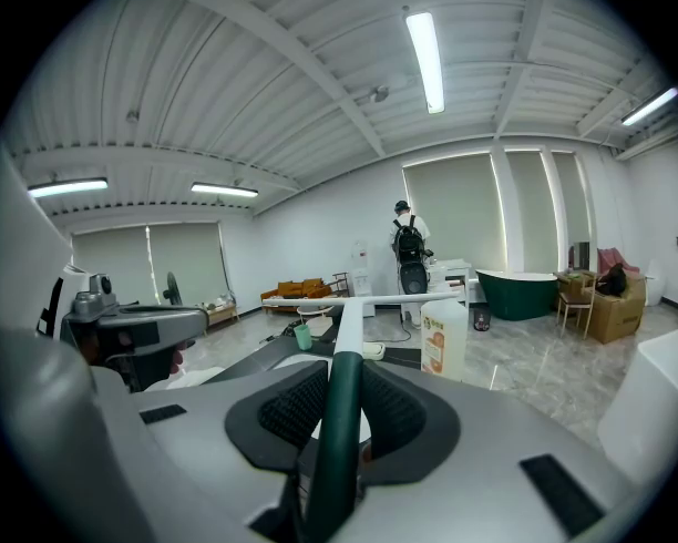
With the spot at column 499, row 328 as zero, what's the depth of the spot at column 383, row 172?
1.28 m
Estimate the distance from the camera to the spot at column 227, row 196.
3.50 m
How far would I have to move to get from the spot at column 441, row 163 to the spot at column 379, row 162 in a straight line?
1.16 m
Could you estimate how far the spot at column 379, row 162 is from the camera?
2.91 m
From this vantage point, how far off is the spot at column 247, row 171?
2.53 m
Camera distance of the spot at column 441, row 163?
2.44 m
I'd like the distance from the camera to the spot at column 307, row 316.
2.91 m
